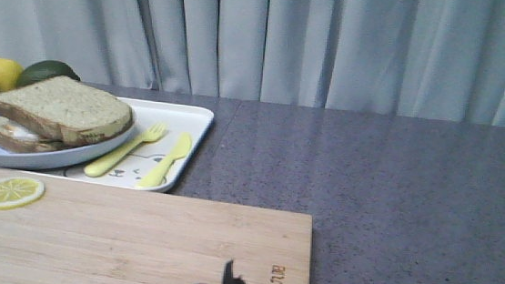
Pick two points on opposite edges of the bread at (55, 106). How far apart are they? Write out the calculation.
Physical size ≈ 14.3 cm
Endpoints: (11, 90), (122, 132)
Size in the image = √((122 - 11)² + (132 - 90)²) = 119 px
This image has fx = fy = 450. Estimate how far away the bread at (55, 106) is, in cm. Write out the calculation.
Depth = focal length × physical size / size in the image = 450 × 14.3 / 119 = 54.1 cm
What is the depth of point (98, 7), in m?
0.74
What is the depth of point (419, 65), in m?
0.66
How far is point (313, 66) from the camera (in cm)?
69.4
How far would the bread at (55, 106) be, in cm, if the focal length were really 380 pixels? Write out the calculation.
Depth = focal length × physical size / size in the image = 380 × 14.3 / 119 = 45.7 cm
